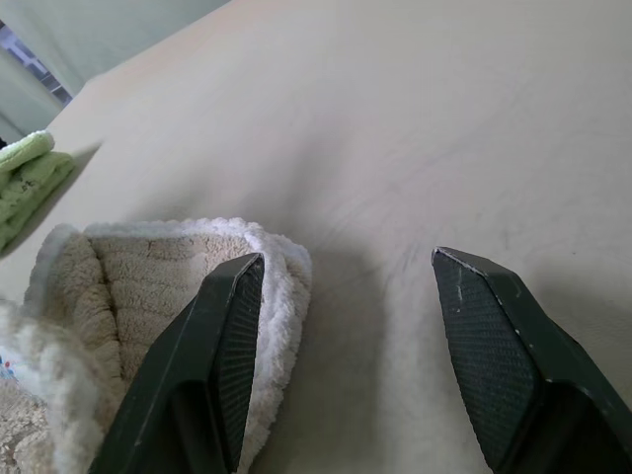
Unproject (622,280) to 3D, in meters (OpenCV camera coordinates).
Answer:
(0.082, 0.012, 0.101)

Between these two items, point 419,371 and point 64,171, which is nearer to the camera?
point 419,371

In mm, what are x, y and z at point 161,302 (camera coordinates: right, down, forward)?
(-56, 25, 149)

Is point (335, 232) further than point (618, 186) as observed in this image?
Yes

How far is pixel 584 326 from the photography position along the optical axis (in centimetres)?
9.8

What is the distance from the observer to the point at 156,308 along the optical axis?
14.8cm

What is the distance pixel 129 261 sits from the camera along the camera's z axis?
0.160 m

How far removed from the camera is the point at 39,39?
1.007 metres

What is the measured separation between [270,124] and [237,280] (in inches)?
7.98

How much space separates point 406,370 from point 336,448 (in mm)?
29

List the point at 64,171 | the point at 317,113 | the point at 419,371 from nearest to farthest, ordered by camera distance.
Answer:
the point at 419,371 < the point at 317,113 < the point at 64,171

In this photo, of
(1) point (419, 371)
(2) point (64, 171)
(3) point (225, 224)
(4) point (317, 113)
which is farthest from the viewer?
(2) point (64, 171)

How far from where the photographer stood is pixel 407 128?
187 millimetres

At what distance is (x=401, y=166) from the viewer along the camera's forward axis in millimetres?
172

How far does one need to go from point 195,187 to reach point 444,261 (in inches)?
7.68

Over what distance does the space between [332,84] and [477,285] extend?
0.684ft

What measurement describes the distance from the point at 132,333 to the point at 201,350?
99 millimetres

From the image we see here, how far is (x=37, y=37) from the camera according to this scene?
3.291 ft

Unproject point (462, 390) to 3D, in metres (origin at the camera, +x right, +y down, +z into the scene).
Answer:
(0.034, 0.034, 0.085)

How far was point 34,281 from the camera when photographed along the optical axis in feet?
0.499

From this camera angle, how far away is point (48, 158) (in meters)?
0.429

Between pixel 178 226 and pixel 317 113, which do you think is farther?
pixel 317 113
